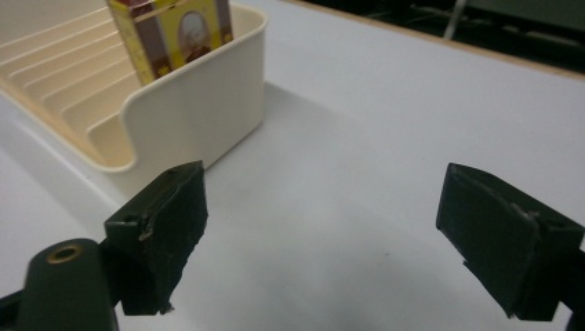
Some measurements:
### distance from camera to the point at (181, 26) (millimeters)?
157 millimeters.

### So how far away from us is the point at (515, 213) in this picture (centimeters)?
6.5 centimeters.

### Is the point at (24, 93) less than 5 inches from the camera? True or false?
False.

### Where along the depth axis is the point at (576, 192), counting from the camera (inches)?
8.5 inches.

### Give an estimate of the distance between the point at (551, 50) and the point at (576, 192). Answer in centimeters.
205.0 centimeters.

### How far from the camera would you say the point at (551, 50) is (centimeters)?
168.7 centimeters.

